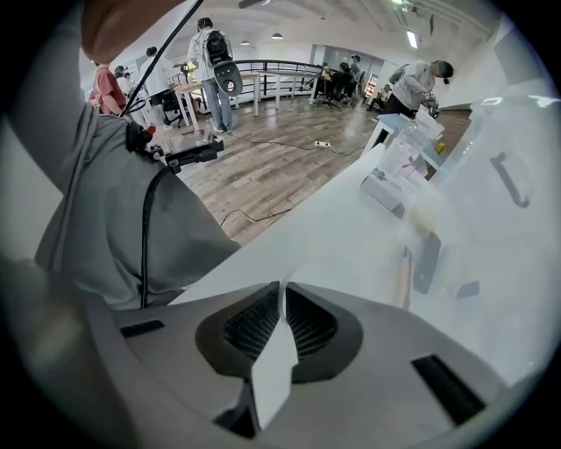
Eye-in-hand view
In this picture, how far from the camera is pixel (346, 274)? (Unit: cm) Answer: About 17.5 cm
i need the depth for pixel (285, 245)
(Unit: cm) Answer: About 19.3 cm
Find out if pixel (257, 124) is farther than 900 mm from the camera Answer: Yes
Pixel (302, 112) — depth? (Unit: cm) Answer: About 223.3 cm
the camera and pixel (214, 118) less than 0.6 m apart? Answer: No
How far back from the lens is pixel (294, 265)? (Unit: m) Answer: About 0.179 m
